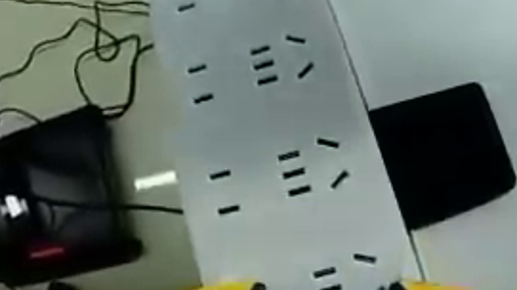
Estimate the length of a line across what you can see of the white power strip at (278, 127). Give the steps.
Physical span ≈ 7.0 cm
Edges: (179, 161), (361, 100)
Span in the image = √((361 − 179)² + (161 − 100)²) = 192 px
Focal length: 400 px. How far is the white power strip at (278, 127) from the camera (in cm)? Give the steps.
Distance from the camera = focal length × physical span / span in the image = 400 × 7.0 / 192 = 14.6 cm
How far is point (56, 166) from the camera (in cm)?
77.3
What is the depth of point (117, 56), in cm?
94.9
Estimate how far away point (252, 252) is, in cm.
12.8
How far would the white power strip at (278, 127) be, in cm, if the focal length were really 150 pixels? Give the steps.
Distance from the camera = focal length × physical span / span in the image = 150 × 7.0 / 192 = 5.5 cm
